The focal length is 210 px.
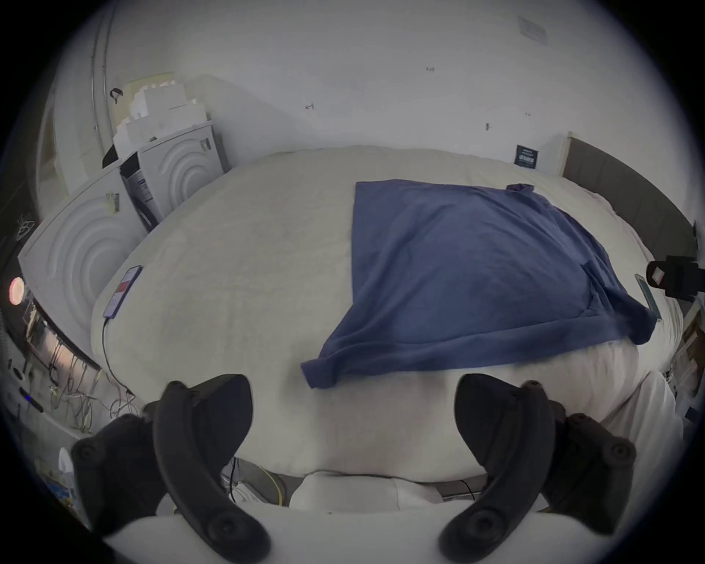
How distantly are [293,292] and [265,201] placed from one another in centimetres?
34.1

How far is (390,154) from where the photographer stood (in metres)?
0.752

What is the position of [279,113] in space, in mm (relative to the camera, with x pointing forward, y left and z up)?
(883, 414, 964)

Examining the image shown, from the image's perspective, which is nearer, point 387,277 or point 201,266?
point 387,277

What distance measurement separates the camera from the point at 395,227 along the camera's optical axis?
325 mm

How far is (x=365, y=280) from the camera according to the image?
0.262 m

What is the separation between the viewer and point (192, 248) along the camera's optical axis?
0.370 meters

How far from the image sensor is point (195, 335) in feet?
0.732

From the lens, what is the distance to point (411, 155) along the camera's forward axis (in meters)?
0.750

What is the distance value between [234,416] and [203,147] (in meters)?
1.358

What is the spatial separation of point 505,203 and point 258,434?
0.600m

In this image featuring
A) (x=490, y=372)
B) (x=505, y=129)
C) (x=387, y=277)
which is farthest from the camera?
(x=505, y=129)

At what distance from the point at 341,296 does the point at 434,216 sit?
0.772 feet

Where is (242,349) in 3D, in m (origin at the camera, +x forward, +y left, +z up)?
(0.209, 0.126, -0.076)

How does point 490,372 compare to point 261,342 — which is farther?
point 261,342

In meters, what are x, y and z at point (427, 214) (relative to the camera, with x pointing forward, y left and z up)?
(0.348, -0.135, 0.123)

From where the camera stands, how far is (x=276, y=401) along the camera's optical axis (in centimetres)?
17.0

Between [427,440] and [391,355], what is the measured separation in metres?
0.088

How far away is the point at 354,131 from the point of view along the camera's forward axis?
3.079 feet

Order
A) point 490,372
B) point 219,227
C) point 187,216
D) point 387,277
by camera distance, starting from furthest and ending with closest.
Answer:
1. point 187,216
2. point 219,227
3. point 387,277
4. point 490,372

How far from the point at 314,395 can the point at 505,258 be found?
32.9 cm

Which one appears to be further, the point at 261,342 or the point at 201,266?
the point at 201,266

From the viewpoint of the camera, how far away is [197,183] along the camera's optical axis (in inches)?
32.99
